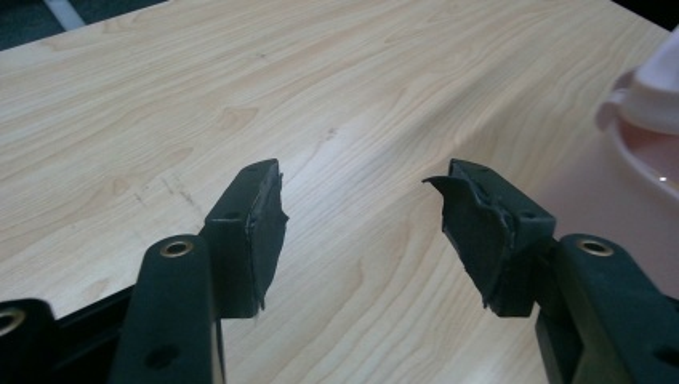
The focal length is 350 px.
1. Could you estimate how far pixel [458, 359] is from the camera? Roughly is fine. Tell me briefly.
The camera sees pixel [458, 359] at a depth of 221 mm.
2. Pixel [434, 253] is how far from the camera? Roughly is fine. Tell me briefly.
The depth of pixel [434, 253] is 256 mm.
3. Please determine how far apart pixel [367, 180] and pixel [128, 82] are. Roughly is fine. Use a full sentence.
Pixel [128, 82] lies at a distance from pixel [367, 180] of about 225 mm.
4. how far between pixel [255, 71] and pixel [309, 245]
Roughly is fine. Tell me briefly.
The 3D distance between pixel [255, 71] and pixel [309, 245] comes to 184 mm.
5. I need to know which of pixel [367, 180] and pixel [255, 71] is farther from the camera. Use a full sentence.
Comparing how far pixel [367, 180] and pixel [255, 71] are from the camera, the farther is pixel [255, 71].
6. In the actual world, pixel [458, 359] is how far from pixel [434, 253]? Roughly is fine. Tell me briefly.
The estimated distance from pixel [434, 253] to pixel [458, 359] is 71 mm.
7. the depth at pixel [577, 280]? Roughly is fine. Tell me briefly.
The picture puts pixel [577, 280] at a depth of 64 mm.
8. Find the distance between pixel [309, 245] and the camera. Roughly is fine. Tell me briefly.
The range from the camera to pixel [309, 245] is 246 mm.
